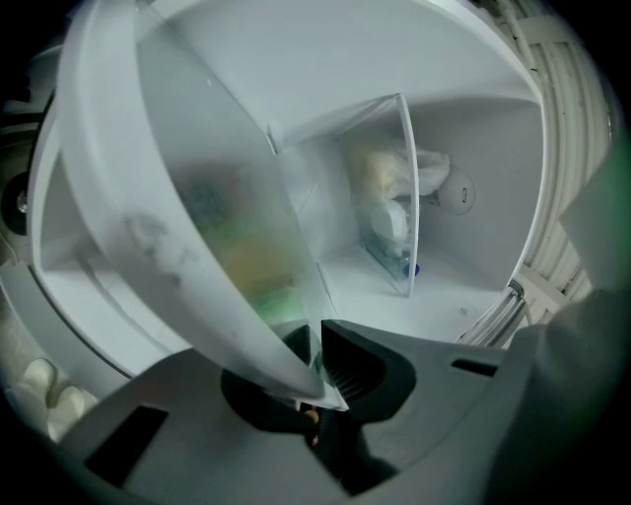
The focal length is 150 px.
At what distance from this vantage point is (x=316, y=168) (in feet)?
1.36

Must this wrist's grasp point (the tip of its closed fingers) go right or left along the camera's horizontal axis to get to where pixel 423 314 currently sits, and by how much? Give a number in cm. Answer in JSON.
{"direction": "right", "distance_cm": 23.8}

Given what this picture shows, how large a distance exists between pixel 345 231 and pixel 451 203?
34.6 centimetres

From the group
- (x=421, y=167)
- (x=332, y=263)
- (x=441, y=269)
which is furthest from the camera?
(x=332, y=263)

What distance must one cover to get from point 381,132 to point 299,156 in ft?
0.78

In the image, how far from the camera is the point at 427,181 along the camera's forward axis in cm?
29.1

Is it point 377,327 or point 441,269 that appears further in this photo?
point 441,269

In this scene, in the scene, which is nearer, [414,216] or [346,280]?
[414,216]

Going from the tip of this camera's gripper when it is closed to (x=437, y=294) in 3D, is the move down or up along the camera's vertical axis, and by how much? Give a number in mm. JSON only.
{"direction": "down", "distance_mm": 56}

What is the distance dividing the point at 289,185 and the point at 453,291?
1.756 ft

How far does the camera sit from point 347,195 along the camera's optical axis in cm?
47.7

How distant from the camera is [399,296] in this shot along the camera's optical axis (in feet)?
1.13

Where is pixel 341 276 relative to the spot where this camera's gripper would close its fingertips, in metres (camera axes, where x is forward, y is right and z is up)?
(0.361, 0.074, -0.030)

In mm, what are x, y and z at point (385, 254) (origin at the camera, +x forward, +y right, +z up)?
(414, 201, -12)

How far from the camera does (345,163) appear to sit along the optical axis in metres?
0.42

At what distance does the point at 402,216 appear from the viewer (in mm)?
301

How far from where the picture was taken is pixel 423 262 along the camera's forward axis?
39.9cm

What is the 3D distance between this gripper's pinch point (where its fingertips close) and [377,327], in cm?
26.3

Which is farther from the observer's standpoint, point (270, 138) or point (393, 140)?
point (393, 140)

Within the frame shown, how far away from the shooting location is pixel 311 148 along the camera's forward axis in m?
0.39

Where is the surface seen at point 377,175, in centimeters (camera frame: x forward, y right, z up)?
(30.4, 13.8, 17.3)

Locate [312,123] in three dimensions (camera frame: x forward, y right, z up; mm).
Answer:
(225, -8, 234)

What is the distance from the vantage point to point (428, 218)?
0.42m

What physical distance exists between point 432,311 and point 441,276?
0.385ft

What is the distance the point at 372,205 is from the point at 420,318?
30.5 centimetres

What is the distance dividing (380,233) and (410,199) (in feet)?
0.40

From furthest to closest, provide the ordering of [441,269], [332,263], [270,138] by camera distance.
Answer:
[332,263] > [441,269] > [270,138]
